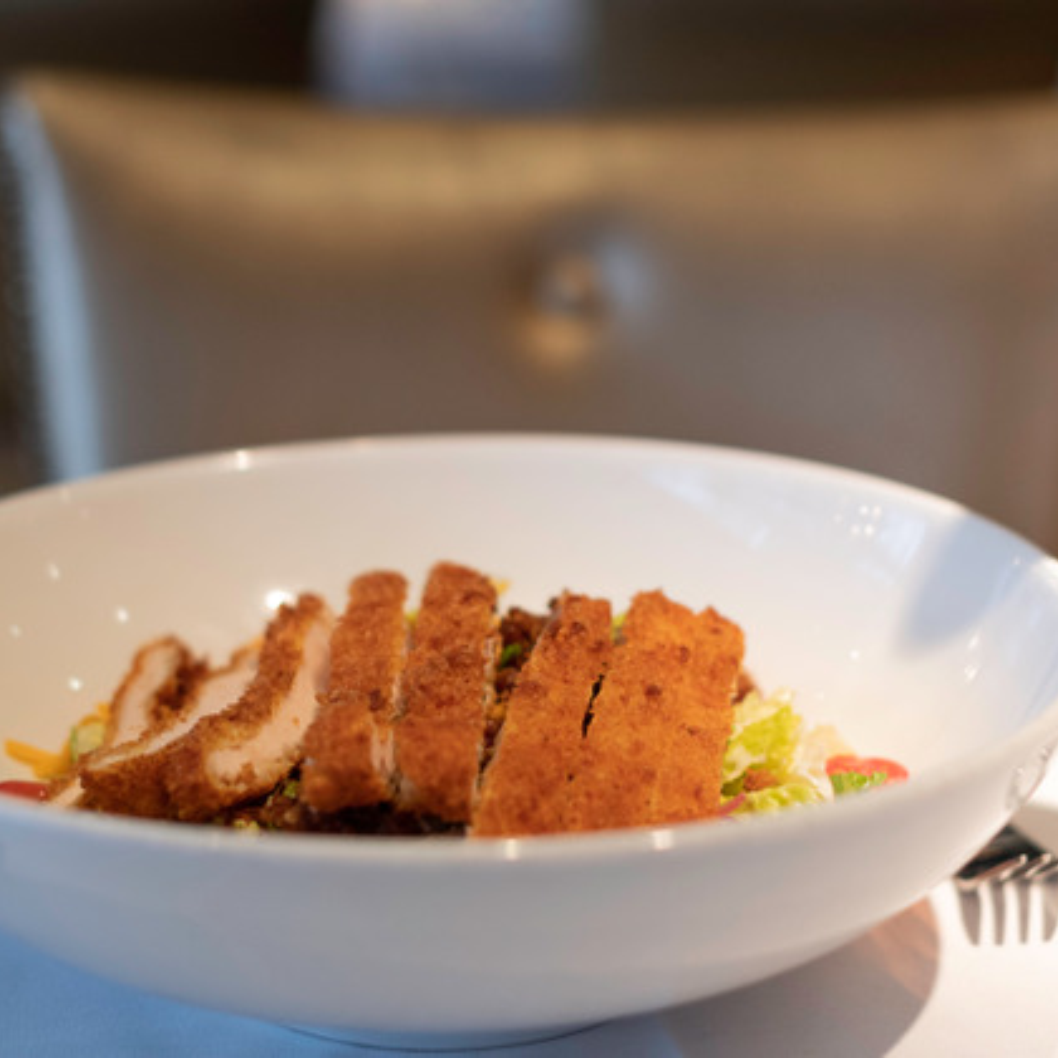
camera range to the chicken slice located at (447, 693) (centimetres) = 57.3
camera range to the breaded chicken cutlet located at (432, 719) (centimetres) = 55.8
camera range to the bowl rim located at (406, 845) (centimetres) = 47.3
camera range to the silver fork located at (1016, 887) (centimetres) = 60.0
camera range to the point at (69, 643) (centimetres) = 67.3
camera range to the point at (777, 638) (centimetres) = 68.2
